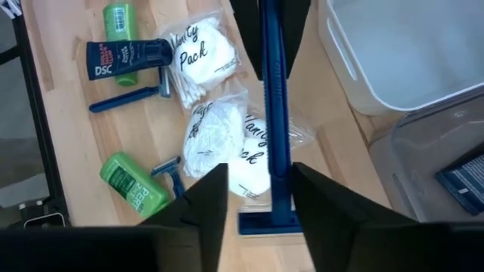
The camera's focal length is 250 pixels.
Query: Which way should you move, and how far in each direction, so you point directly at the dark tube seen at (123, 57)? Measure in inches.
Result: 5.6 inches left, 1.6 inches up
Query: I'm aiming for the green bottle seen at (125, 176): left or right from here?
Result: left
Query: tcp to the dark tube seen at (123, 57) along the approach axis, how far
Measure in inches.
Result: about 7.5 inches
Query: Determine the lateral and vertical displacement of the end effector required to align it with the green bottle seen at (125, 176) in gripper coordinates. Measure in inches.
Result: 5.4 inches left, 3.2 inches down
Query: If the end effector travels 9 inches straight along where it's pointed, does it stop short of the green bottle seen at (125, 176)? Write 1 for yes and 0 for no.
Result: 0
